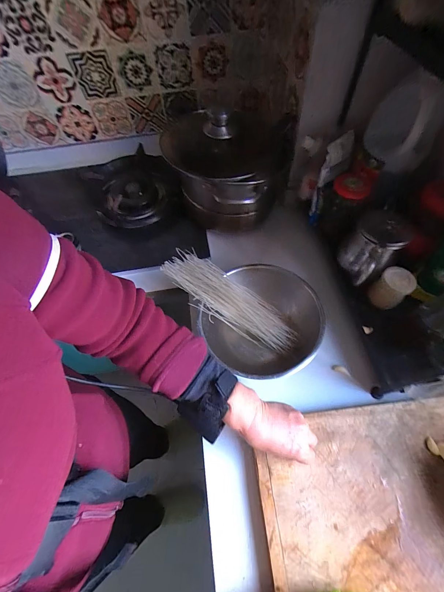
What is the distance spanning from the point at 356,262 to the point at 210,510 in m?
0.508

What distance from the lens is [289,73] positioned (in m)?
0.553

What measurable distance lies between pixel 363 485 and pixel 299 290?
0.325 m

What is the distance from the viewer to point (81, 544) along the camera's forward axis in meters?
0.277

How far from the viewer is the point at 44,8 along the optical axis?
555 mm

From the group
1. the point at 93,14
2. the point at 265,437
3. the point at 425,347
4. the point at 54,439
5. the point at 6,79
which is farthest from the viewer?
the point at 6,79

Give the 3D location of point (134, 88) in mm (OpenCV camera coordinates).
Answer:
(-236, -560, 701)

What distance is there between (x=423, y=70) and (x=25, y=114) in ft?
3.046

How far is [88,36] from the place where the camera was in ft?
1.965

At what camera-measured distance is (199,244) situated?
67.7 centimetres

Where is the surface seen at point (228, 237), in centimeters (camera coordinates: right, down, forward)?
(1.7, -14.7, 64.1)

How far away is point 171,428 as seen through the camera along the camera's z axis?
113.4 cm

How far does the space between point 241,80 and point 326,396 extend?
33.55 inches

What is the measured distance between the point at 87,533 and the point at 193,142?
79.1cm

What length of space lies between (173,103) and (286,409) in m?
0.831

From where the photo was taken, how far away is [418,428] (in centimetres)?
39.9

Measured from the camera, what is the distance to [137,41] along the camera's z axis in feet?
2.009

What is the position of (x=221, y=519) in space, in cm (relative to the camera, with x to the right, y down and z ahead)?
(-0.1, 34.4, 38.5)

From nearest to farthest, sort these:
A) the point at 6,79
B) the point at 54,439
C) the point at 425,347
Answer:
the point at 54,439 < the point at 425,347 < the point at 6,79

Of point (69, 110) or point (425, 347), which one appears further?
point (69, 110)

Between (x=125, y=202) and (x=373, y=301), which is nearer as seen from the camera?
(x=373, y=301)

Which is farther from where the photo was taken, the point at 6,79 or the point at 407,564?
the point at 6,79

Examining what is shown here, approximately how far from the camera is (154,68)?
2.177 feet
